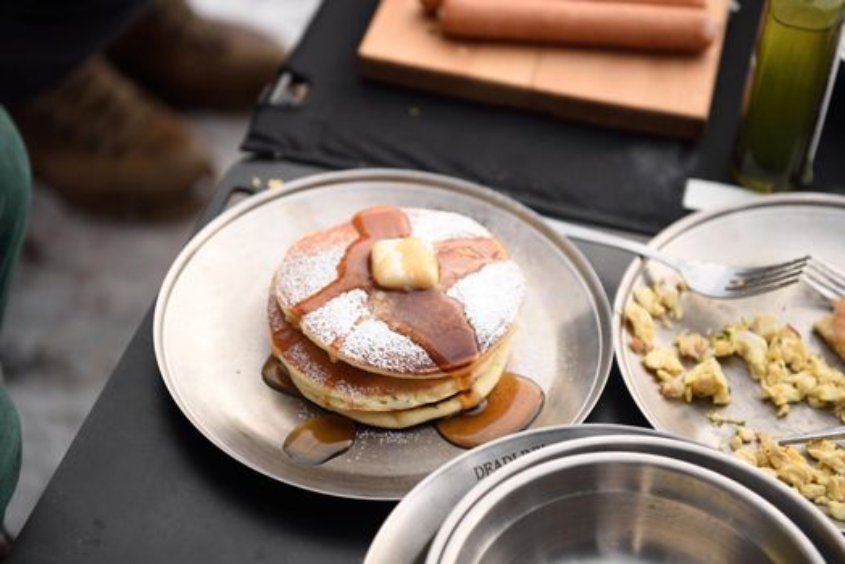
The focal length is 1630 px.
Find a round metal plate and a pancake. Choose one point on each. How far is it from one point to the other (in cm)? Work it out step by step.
Round metal plate: at (241, 344), depth ≈ 83.7 cm
Pancake: at (402, 318), depth ≈ 79.4 cm
Gap across the image ≈ 8.5 cm
Depth gap = 83.7 - 79.4 = 4.3 cm
Straight-line distance = √(gap across the image² + depth gap²) = √(8.5² + 4.3²) = 9.5 cm
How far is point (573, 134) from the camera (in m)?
1.000
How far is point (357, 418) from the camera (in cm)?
79.9
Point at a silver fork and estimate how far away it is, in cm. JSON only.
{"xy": [700, 271], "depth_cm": 86.7}
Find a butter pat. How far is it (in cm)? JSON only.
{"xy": [403, 265], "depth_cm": 80.0}
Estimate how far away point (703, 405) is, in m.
0.813
